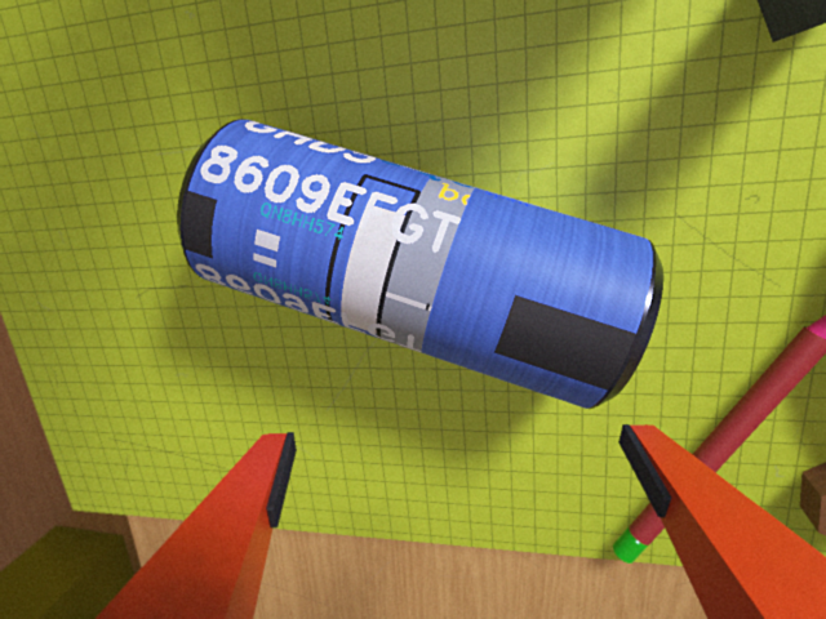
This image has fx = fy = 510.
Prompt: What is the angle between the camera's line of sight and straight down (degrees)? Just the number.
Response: 23

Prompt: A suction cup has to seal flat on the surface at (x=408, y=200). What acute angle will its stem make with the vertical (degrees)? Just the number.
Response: 51

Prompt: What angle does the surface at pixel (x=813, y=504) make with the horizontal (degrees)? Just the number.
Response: 89

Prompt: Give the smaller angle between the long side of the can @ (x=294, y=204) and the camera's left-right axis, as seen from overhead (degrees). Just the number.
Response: 15

